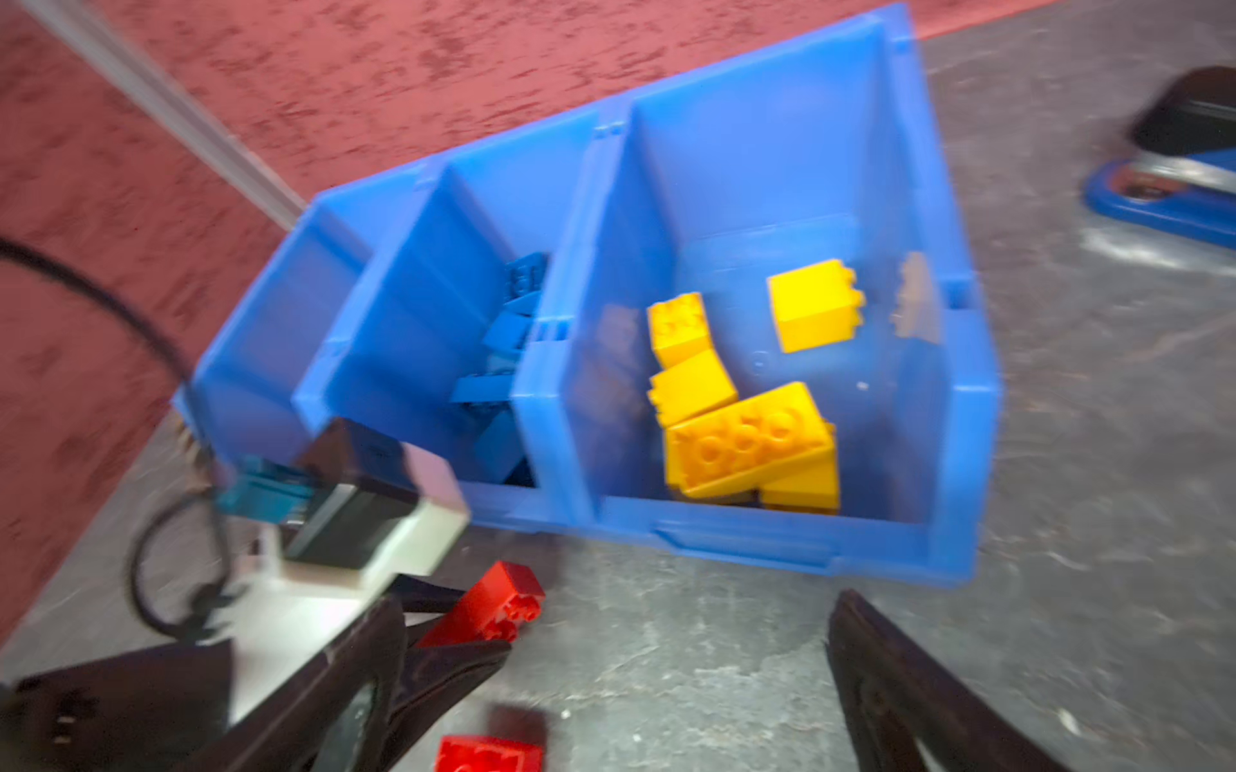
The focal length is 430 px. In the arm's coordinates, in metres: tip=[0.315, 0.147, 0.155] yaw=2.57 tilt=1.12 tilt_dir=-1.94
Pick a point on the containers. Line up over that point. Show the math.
Containers: at (736, 542)
Where the gripper would land: (733, 670)
Gap right in the picture ≈ 0.017 m
Gap up in the picture ≈ 0.040 m
Picture right, in the arm's axes = (cos(yaw), sin(yaw)) = (cos(2.57), sin(2.57)) = (-0.841, 0.541)
Picture up, in the arm's axes = (-sin(yaw), cos(yaw)) = (-0.541, -0.841)
Move = gap right × picture right + gap up × picture up = 0.017 × (-0.841, 0.541) + 0.040 × (-0.541, -0.841) = (-0.036, -0.024) m
Target = tip + move = (0.315, 0.147) + (-0.036, -0.024) = (0.279, 0.123) m
Distance to move = √((-0.036)² + (-0.024)²) = 0.043 m
Lined up already (within 0.02 m)? 0.043 ≥ 0.02, so no
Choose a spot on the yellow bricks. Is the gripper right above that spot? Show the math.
Yellow bricks: at (749, 441)
Where the gripper would land: (733, 670)
Gap right in the picture ≈ 0.030 m
Gap up in the picture ≈ 0.077 m
Picture right, in the arm's axes = (cos(yaw), sin(yaw)) = (cos(2.57), sin(2.57)) = (-0.841, 0.541)
Picture up, in the arm's axes = (-sin(yaw), cos(yaw)) = (-0.541, -0.841)
Move = gap right × picture right + gap up × picture up = 0.030 × (-0.841, 0.541) + 0.077 × (-0.541, -0.841) = (-0.067, -0.049) m
Target = tip + move = (0.315, 0.147) + (-0.067, -0.049) = (0.248, 0.098) m
Distance to move = √((-0.067)² + (-0.049)²) = 0.083 m
Lined up (within 0.02 m)? 0.083 ≥ 0.02, so no
